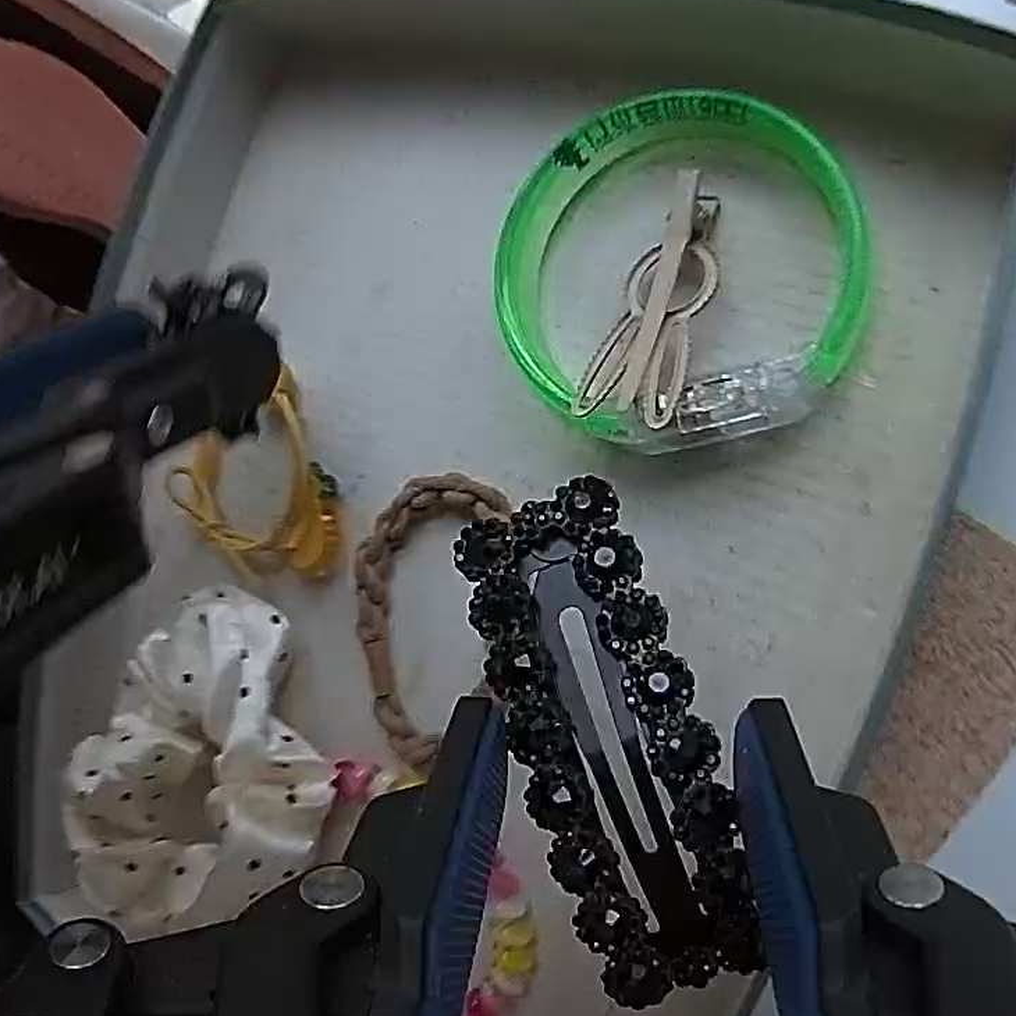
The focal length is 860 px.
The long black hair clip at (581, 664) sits 12.3 cm from the camera.
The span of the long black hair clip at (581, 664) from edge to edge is 2.5 cm.
